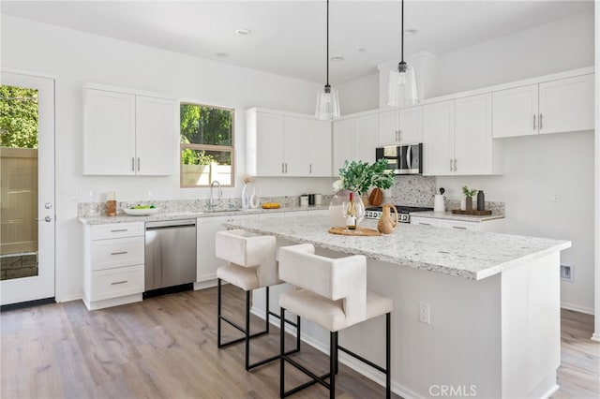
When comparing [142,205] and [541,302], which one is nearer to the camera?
[541,302]

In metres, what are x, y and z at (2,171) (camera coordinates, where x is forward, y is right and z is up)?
(3.76, -2.98, 0.28)

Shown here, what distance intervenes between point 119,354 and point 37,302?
1818mm

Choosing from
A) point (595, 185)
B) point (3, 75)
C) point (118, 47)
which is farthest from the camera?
point (118, 47)

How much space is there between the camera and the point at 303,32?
4.21m

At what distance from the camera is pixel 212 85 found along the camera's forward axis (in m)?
5.21

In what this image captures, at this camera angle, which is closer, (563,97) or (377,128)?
(563,97)

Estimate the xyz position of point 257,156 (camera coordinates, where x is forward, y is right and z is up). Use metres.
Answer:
(5.38, -0.61, 0.61)

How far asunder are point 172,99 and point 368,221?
2.88 metres

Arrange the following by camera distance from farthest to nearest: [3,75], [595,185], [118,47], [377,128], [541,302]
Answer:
[377,128] > [118,47] > [3,75] > [595,185] > [541,302]

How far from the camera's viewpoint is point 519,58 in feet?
14.0

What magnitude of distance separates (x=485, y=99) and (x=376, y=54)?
1.53 metres

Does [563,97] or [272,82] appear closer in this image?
[563,97]

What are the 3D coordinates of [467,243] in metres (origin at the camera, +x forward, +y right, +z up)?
(2.25, 1.00, -0.27)

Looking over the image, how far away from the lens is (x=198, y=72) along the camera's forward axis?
200 inches

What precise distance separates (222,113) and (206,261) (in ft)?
7.11

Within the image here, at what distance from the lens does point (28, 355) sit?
2783 millimetres

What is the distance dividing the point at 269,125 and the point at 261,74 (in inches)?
33.9

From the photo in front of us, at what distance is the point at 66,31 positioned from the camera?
4117mm

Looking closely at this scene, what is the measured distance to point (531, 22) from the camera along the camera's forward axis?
13.2 feet

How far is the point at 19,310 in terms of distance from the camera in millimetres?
3779

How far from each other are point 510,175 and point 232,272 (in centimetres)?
341

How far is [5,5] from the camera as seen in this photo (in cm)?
359
